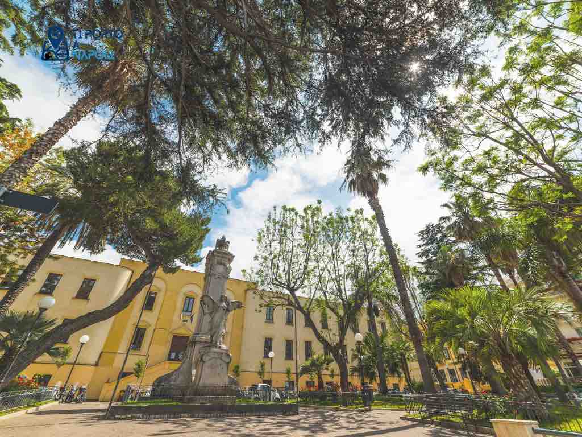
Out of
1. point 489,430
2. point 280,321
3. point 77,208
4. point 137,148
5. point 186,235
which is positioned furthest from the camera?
point 280,321

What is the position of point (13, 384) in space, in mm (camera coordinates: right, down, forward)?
(-11340, 6767, 10094)

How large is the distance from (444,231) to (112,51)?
26005 millimetres

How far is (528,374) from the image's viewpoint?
8.08 metres

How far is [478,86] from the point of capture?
713cm

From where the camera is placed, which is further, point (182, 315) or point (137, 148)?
point (182, 315)

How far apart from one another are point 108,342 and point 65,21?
79.1ft

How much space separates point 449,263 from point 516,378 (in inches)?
451

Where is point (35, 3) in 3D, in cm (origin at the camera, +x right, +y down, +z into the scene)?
(-429, -361, 415)

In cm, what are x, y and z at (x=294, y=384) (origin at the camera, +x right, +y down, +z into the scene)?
(32, 1696, 2522)

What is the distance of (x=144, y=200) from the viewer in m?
6.09

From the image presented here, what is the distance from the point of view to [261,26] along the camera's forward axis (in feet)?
12.9

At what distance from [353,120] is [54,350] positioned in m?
15.6

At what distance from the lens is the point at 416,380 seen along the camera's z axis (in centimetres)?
3062

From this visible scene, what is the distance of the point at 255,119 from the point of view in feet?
18.5

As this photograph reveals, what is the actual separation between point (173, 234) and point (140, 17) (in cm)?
1247

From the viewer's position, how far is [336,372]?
89.4 ft

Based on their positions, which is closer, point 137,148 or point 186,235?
point 137,148

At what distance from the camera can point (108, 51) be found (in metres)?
4.91

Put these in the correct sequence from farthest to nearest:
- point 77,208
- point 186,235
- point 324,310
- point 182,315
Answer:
point 182,315 → point 324,310 → point 186,235 → point 77,208

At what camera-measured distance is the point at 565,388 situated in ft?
53.1

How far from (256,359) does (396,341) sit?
46.9 feet
